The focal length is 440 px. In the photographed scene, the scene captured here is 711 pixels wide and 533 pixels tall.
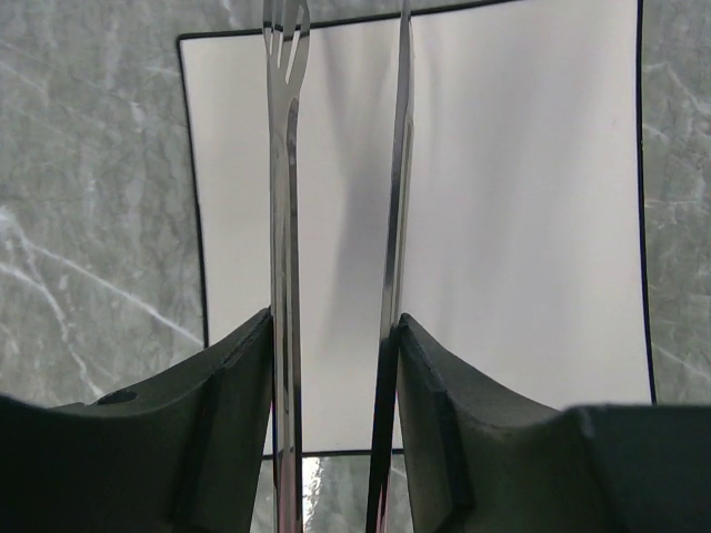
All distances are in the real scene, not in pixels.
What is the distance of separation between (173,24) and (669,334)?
1.009 ft

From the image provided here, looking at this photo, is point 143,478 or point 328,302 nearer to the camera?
point 143,478

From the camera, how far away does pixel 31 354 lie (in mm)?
253

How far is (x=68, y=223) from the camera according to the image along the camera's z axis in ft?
0.81

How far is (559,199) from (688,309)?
3.50 inches

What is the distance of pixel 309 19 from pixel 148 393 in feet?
0.70

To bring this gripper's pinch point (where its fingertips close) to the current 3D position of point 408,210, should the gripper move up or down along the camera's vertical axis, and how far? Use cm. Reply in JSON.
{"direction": "up", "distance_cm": 4.7}

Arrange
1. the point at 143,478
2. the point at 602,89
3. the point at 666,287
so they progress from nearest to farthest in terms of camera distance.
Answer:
the point at 143,478 → the point at 602,89 → the point at 666,287

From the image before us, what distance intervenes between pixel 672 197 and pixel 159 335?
0.28 m

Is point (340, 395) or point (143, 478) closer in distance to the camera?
point (143, 478)

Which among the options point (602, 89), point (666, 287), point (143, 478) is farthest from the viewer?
point (666, 287)

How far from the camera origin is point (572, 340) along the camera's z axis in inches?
8.02

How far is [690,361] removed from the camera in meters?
0.22

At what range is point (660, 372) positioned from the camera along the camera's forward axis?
0.22m

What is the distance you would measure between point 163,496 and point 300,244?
16.1 cm

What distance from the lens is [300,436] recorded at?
0.22 metres

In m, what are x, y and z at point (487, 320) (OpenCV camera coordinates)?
(0.064, 0.025, 0.210)

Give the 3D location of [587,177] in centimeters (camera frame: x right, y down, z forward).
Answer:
(10.8, -4.3, 20.1)

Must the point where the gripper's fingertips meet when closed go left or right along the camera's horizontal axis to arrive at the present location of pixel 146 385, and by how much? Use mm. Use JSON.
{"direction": "left", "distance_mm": 34}

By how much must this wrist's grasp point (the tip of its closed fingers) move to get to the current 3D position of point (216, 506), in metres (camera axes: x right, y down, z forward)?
(-0.021, 0.029, -0.065)

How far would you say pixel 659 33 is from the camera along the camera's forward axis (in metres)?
0.21

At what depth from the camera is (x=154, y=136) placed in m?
0.24

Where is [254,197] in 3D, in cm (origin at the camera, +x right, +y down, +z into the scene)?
(-5.0, -3.6, 21.9)

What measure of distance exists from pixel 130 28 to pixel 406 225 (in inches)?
7.43

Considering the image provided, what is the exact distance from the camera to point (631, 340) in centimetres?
20.0

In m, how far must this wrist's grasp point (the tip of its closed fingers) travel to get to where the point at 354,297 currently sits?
0.07
